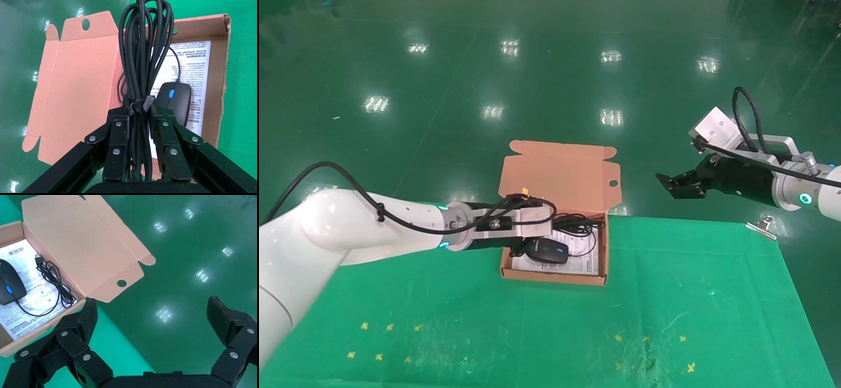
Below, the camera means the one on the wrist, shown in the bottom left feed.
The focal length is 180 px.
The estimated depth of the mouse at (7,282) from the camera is 15 inches.
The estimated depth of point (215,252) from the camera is 23 inches.
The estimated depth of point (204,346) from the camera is 19 inches.
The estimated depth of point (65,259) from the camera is 17 inches.
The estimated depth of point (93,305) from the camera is 5 inches.
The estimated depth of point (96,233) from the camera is 19 inches.
